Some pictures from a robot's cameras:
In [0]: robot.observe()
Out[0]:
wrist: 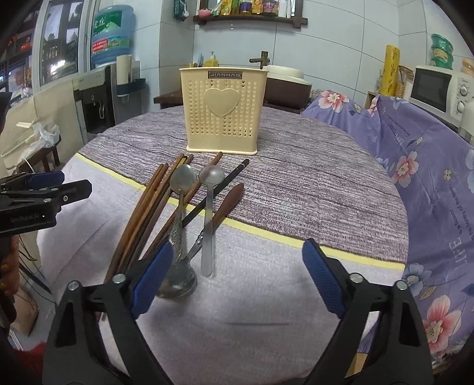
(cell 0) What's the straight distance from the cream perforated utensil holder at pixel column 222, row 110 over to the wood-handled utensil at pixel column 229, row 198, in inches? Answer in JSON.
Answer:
{"result_in": 6.0}
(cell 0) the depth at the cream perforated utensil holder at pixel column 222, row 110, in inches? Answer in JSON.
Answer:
{"result_in": 10.9}
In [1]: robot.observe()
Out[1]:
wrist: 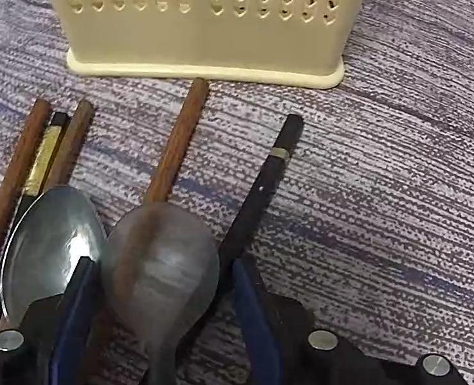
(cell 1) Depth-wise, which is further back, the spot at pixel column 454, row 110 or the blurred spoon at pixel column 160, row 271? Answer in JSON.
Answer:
{"result": "spot at pixel column 454, row 110"}
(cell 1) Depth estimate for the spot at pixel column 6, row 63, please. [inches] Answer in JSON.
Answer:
{"result_in": 6.7}
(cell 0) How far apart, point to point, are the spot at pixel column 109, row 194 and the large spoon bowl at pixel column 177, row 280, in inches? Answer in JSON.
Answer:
{"result_in": 7.1}
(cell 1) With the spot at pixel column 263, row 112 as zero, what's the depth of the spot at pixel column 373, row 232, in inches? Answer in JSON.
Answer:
{"result_in": -0.9}
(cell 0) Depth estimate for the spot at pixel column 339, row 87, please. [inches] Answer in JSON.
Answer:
{"result_in": 37.1}
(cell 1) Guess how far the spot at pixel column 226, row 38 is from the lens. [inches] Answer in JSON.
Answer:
{"result_in": 6.1}
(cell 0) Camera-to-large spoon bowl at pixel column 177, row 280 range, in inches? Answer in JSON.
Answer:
{"result_in": 5.1}
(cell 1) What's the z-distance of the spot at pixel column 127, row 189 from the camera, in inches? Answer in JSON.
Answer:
{"result_in": 5.6}
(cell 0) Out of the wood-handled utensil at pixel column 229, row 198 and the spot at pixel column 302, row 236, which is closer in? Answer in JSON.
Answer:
{"result": "spot at pixel column 302, row 236"}
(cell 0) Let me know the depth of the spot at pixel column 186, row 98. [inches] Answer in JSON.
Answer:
{"result_in": 10.4}
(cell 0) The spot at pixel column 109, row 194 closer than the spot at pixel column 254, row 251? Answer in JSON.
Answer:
{"result": false}
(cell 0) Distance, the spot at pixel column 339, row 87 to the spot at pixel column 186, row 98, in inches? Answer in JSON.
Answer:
{"result_in": 45.6}
